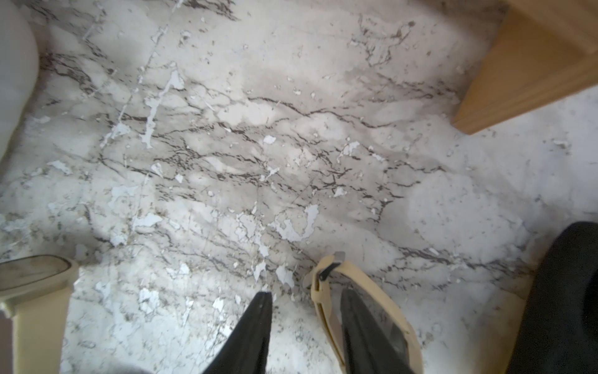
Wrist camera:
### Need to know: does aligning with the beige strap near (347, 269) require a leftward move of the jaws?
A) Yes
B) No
B)

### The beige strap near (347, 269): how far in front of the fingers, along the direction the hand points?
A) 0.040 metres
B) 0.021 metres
B)

